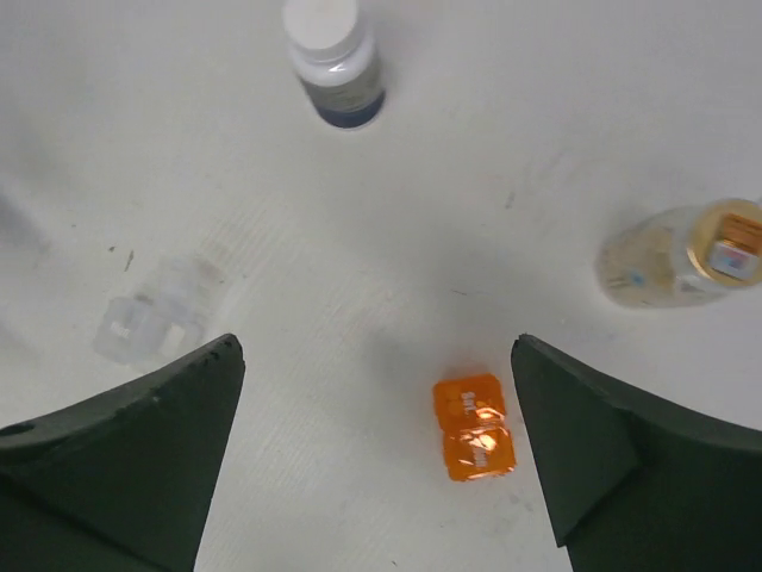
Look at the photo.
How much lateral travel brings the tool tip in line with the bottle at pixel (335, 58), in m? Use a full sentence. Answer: Compared with the fingertips, the bottle at pixel (335, 58) sits off to the side by 0.024 m left.
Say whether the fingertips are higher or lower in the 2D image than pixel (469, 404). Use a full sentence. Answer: The fingertips are higher in the 2D image.
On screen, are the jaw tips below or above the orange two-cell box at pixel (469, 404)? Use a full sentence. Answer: In the photo, the jaw tips are above the orange two-cell box at pixel (469, 404).
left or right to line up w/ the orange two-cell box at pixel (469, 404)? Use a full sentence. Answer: To grasp the orange two-cell box at pixel (469, 404), the jaws have to slide right.
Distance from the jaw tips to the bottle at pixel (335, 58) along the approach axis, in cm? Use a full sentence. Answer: Projected onto the approach axis, the distance from the fingertips to the bottle at pixel (335, 58) comes to 16.5 cm.
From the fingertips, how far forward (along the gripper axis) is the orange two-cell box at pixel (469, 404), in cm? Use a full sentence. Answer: Moving straight along its axis, the tool tip reaches the level of the orange two-cell box at pixel (469, 404) after 3.8 cm.
